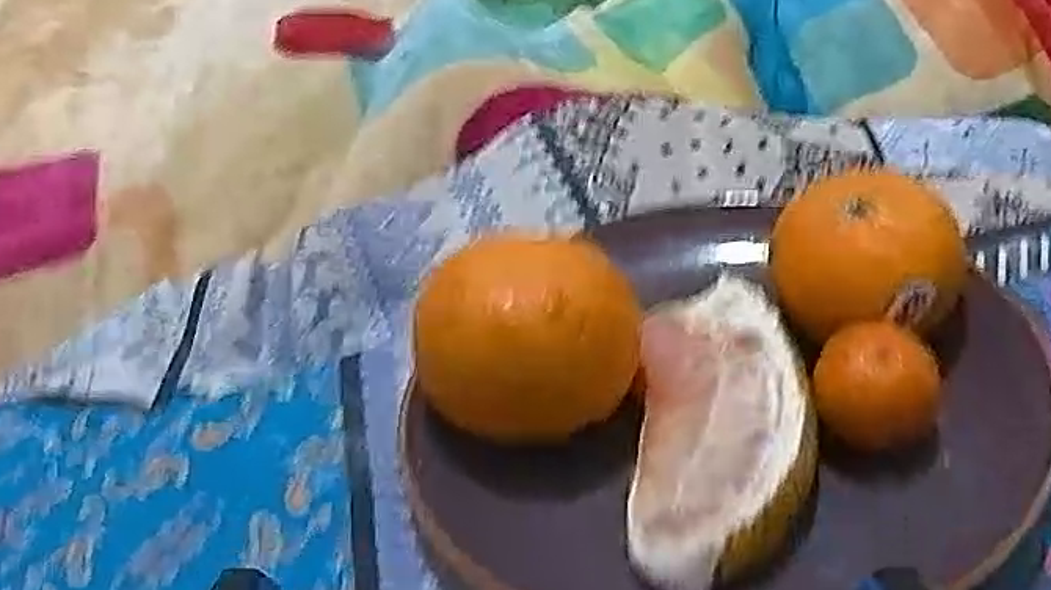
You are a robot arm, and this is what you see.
Operator: Suppose the fruit at (530, 324) slid a tiny bit right within the picture. Would its on-screen distance from the small orange at (879, 388) grow?
Robot: no
Operator: To hold on to the small orange at (879, 388) for as long as possible while panning, which way should the camera go, right or left?
Robot: right
Operator: Trimming the picture strip by strip from its bottom, does the fruit at (530, 324) survive longer than the peeled pomelo wedge?
Robot: yes
Operator: Working up from the photo's lower edge, would the peeled pomelo wedge be met later than the fruit at (530, 324)?
Robot: no
Operator: Asked which side of the fruit at (530, 324) the peeled pomelo wedge is on, which answer would be the truth, right or left?
Robot: right
